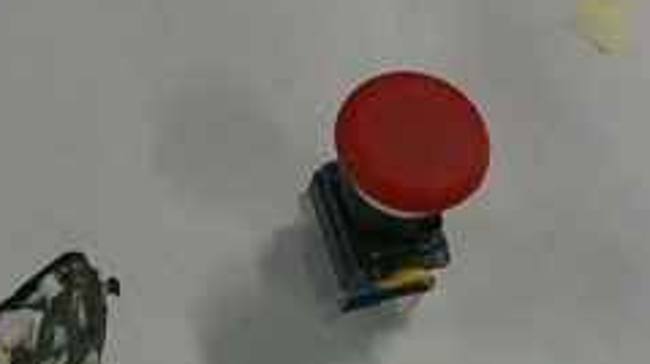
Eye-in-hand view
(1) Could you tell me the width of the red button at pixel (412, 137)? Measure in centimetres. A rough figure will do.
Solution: About 4 cm.
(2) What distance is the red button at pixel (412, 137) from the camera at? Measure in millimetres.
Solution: Roughly 263 mm from the viewpoint.
